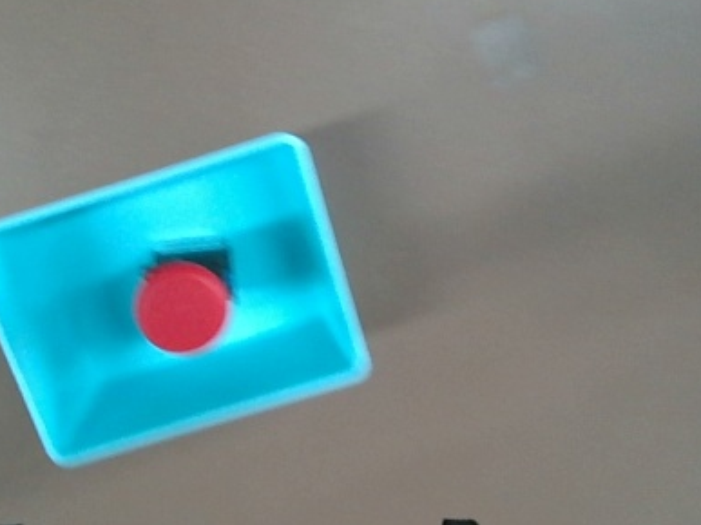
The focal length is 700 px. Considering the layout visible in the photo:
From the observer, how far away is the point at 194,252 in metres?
0.352

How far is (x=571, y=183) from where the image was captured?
37.4cm

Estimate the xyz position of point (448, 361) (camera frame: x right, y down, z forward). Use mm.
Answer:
(52, 54, 386)

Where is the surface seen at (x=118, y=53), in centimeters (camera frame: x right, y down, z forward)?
(-11.1, -10.0, 32.8)

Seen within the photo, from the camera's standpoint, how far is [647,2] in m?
0.359

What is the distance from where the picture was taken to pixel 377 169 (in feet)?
1.175

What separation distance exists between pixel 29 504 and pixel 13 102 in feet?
0.713

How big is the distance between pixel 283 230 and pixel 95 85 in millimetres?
116

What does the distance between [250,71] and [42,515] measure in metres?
0.266

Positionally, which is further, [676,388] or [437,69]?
[676,388]

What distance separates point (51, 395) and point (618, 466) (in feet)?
1.027

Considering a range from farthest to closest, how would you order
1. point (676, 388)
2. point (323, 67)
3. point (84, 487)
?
point (676, 388)
point (84, 487)
point (323, 67)

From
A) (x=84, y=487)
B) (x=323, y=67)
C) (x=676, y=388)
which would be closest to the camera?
(x=323, y=67)

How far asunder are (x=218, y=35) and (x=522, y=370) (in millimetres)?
238

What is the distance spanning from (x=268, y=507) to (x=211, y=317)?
0.162 meters

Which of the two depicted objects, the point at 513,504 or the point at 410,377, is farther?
the point at 513,504

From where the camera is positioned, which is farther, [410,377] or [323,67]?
[410,377]

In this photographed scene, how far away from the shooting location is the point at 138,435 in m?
0.299

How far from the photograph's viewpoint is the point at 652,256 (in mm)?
389

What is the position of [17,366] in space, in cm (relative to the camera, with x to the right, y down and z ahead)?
(-13.9, 4.4, 28.0)

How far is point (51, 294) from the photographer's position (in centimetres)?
33.6

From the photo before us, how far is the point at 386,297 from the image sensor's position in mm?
374

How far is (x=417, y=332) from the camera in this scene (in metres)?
0.380
